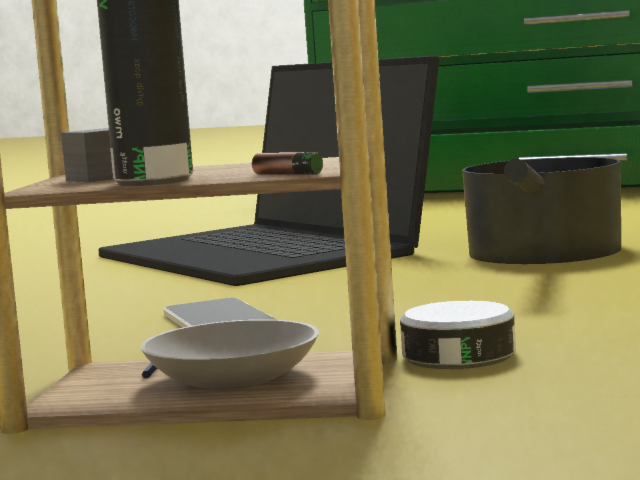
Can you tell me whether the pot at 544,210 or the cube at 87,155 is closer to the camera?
cube
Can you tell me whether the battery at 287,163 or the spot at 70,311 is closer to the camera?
battery at 287,163
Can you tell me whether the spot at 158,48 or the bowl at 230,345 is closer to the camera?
spot at 158,48
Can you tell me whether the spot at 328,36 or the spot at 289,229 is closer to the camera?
spot at 289,229
